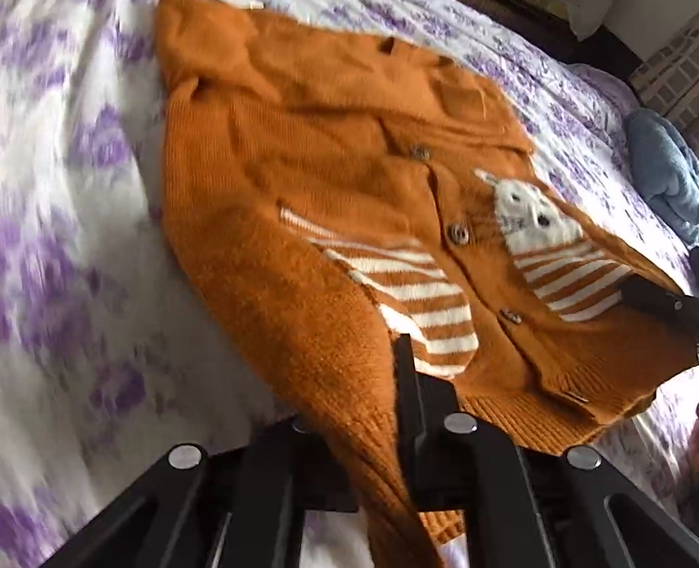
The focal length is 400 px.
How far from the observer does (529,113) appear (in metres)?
0.426

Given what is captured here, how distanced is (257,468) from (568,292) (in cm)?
20.8

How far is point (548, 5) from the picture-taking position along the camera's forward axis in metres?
0.676

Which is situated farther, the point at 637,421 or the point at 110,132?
the point at 637,421

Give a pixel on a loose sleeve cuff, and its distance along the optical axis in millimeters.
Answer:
(410, 567), 70 millimeters

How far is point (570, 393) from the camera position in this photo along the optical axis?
0.169 m

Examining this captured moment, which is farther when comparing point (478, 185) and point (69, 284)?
point (478, 185)

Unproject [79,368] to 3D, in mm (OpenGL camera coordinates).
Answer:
(-99, -33, -118)

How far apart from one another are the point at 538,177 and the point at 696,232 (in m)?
0.440

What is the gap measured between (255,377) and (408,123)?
20.6 centimetres

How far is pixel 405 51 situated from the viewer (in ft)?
1.093

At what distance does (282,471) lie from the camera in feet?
0.237

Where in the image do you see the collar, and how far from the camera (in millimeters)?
(233, 26), 237 millimeters

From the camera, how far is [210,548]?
63 mm

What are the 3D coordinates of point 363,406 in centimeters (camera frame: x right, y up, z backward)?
(0.3, -2.8, -8.7)

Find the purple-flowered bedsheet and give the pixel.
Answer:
[2, 149]

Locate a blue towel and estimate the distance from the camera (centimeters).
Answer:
[668,178], 45.3 centimeters

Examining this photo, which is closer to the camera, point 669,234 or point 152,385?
point 152,385

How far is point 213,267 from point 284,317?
4.1 cm

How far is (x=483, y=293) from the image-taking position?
0.657ft

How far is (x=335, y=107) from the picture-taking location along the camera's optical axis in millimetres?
238

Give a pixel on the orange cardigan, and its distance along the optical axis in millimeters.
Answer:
[336,187], 195 millimeters
